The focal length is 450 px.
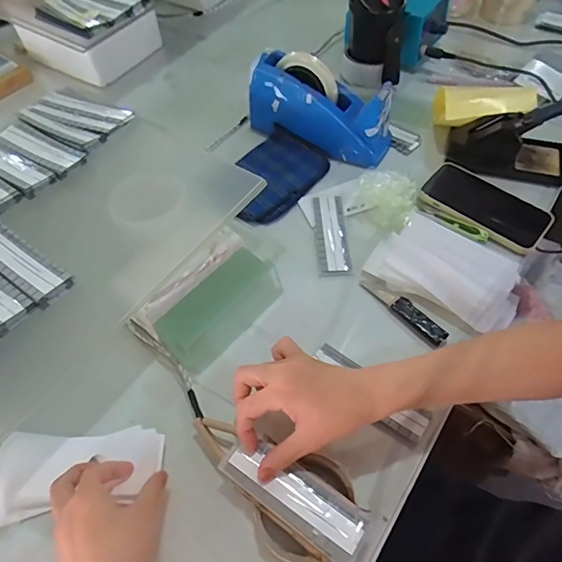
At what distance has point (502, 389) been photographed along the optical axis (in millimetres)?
398

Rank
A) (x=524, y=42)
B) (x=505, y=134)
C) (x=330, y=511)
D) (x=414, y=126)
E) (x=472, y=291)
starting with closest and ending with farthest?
(x=330, y=511), (x=472, y=291), (x=505, y=134), (x=414, y=126), (x=524, y=42)

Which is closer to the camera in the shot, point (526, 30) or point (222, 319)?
point (222, 319)

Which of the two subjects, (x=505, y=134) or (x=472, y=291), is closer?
(x=472, y=291)

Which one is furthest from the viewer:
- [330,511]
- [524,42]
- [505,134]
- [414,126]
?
[524,42]

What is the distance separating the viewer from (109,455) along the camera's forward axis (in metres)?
0.43

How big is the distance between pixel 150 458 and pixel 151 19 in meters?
0.78

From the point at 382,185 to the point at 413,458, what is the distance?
0.33 meters

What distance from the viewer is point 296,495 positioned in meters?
0.39

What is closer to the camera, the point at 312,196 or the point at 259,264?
the point at 259,264

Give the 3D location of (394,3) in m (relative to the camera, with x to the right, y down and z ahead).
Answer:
(0.174, -0.422, 0.689)

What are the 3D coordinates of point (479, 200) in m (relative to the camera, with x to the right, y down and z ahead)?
(0.282, -0.115, 0.641)

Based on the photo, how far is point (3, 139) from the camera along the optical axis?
1.863 ft

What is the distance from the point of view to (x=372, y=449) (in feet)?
1.44

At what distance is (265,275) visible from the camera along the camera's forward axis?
0.53 m

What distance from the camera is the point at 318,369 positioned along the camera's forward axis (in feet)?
1.31

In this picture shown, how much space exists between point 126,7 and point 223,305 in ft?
1.73

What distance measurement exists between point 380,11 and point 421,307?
449 mm

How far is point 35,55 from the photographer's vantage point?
0.84 meters

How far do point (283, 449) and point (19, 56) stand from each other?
35.59 inches

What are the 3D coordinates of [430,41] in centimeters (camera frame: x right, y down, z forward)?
(25.7, -41.4, 77.9)

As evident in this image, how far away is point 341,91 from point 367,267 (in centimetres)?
27.0

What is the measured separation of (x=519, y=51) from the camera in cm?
83.7
